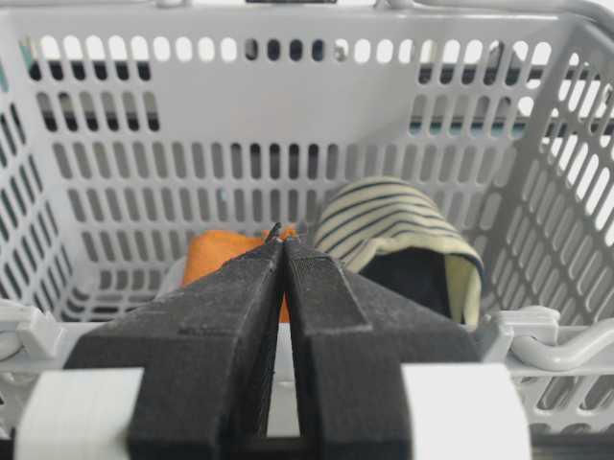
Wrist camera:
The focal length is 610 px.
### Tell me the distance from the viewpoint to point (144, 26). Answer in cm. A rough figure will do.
38 cm

